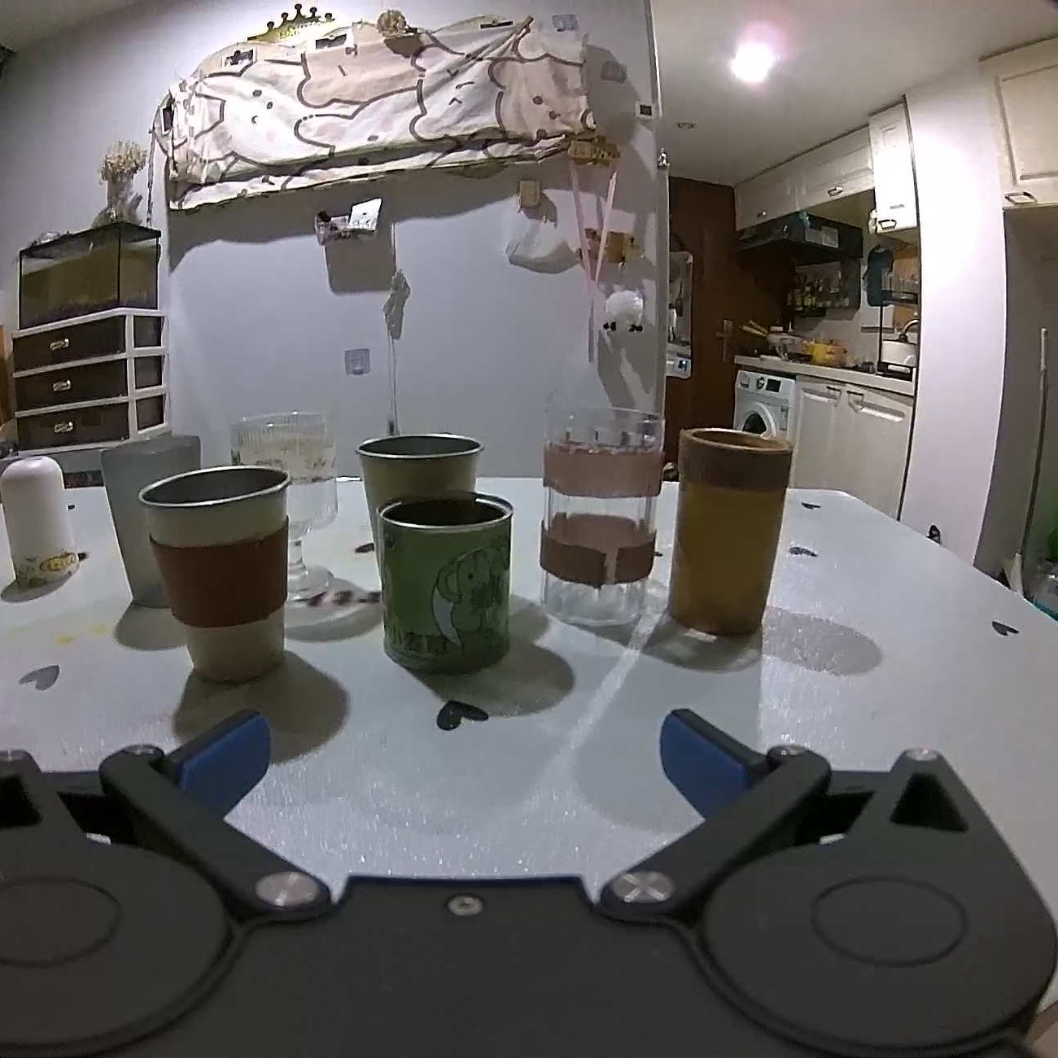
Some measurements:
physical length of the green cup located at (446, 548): 105 mm
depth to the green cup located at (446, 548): 299 mm
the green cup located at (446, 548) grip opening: 68 mm
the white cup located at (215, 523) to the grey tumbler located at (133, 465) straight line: 139 mm
